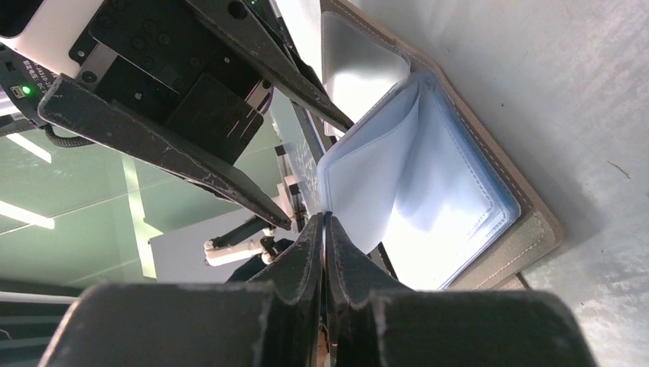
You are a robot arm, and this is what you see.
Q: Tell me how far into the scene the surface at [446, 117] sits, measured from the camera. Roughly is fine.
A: 13 cm
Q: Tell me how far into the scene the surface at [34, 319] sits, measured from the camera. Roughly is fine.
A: 226 cm
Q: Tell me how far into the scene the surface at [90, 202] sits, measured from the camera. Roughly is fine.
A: 195 cm
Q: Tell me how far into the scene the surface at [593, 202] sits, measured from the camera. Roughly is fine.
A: 9 cm
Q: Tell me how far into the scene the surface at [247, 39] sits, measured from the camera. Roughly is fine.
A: 15 cm
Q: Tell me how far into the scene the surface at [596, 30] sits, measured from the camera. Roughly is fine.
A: 7 cm
